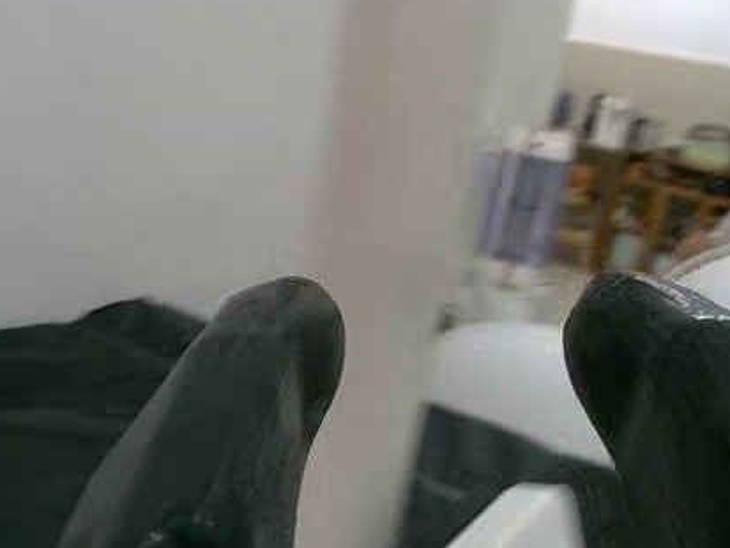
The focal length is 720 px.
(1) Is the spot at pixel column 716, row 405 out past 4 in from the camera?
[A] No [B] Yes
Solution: [A] No
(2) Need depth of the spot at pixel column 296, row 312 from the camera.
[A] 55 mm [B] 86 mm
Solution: [B] 86 mm
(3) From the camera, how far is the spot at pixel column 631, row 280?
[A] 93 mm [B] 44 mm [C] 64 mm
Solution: [A] 93 mm
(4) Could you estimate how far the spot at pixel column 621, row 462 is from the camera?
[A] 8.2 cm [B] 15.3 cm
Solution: [A] 8.2 cm
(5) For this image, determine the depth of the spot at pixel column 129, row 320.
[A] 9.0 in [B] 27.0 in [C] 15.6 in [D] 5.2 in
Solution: [B] 27.0 in
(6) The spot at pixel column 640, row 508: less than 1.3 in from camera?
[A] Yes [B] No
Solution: [B] No
